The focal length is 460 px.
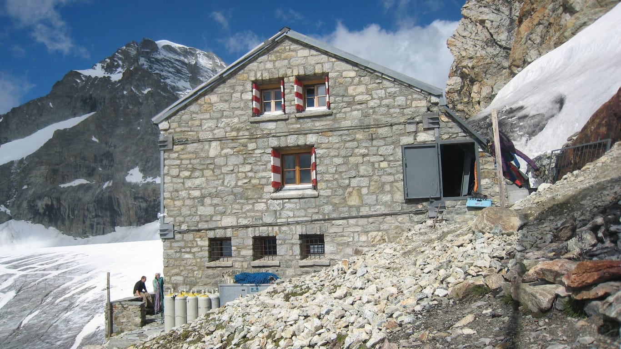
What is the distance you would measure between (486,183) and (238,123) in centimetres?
615

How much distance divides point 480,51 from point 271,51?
1098 inches

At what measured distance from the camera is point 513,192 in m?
11.8

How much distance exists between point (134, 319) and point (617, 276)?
1077 cm

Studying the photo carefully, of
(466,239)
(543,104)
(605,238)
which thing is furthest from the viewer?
(543,104)

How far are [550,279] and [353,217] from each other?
21.5 ft

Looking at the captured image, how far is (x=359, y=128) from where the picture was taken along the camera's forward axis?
437 inches

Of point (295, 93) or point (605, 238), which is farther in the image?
point (295, 93)

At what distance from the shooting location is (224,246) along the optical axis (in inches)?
458

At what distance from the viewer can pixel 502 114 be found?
22.9m

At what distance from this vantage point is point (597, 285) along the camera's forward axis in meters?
3.91

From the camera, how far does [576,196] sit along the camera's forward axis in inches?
284

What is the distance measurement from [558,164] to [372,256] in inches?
253

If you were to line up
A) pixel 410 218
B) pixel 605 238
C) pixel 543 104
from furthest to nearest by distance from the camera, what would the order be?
pixel 543 104 > pixel 410 218 > pixel 605 238

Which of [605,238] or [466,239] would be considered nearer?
[605,238]

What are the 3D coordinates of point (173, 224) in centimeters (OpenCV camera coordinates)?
(-345, 125, 1160)

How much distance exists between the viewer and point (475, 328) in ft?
14.8

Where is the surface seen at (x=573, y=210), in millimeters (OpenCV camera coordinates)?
(3824, 519, 6695)

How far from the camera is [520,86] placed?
90.0 ft

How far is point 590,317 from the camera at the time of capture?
3869mm

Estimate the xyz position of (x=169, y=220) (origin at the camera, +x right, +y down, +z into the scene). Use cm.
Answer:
(-355, 115, 1162)

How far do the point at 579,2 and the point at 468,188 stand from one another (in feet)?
72.3

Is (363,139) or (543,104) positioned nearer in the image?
(363,139)
